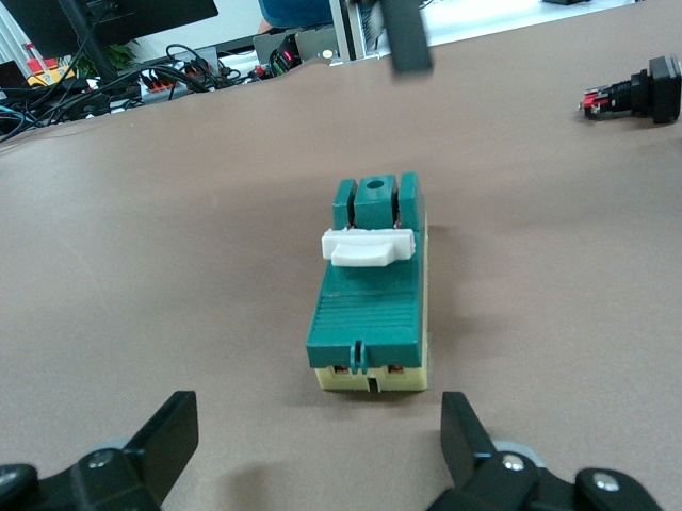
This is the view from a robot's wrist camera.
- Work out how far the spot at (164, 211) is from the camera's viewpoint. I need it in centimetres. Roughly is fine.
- Estimated at 36 centimetres.
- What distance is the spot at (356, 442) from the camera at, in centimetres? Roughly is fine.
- Looks like 15 centimetres.
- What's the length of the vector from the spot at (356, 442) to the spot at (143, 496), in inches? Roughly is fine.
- My estimate is 3 inches.
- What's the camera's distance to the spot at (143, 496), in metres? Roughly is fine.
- Looks like 0.09 metres.
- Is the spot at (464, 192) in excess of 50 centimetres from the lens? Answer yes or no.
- no
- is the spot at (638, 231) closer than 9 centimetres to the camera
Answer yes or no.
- no
